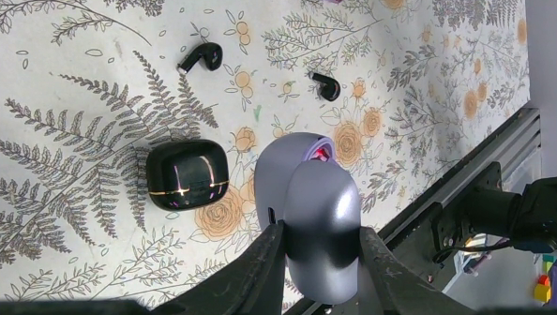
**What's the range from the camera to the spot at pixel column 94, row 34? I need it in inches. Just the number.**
9.6

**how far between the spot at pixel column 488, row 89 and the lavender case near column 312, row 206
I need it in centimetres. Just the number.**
54.8

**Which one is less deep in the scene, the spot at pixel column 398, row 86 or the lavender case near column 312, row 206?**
lavender case near column 312, row 206

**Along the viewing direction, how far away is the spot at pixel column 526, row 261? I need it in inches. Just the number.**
28.9

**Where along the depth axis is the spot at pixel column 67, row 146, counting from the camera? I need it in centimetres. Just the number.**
23.9

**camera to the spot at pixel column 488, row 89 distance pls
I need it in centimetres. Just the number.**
57.4

